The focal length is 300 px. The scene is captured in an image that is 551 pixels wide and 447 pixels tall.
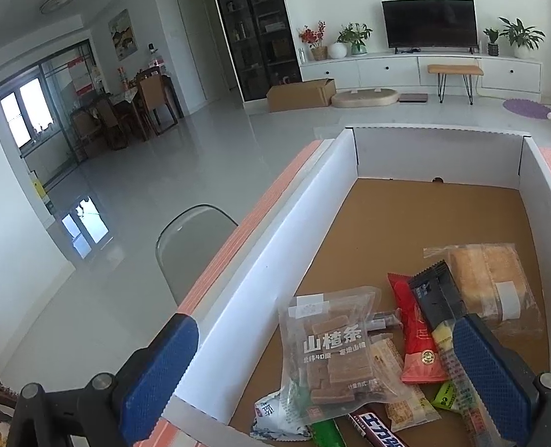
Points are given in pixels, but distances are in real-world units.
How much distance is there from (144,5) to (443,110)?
13.321ft

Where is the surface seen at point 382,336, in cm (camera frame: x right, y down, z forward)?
(9.7, 10.7, 25.5)

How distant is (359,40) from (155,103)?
259.6 cm

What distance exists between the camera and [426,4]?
6.308 feet

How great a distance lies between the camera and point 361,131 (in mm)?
464

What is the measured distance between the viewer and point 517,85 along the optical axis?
180.9 cm

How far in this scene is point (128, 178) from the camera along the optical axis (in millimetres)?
2762

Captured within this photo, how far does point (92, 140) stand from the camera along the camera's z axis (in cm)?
387.0

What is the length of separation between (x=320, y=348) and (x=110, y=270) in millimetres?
1760

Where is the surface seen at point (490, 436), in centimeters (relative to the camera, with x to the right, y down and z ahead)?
(15.2, 16.2, 13.8)

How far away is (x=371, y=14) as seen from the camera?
89.17 inches

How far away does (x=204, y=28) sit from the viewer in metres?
3.716

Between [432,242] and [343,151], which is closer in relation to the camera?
[432,242]

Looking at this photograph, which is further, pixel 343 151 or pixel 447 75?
pixel 447 75

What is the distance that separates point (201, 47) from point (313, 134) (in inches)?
110.55

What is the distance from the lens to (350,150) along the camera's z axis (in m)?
0.457

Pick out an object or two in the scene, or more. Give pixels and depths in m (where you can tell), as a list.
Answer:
- red packet (415, 333): 0.233 m
- chocolate bar (386, 438): 0.179 m
- white cardboard box (266, 264): 0.287 m
- bread pack (491, 279): 0.221 m
- long black stick pack (447, 333)
- box floor (432, 211): 0.378 m
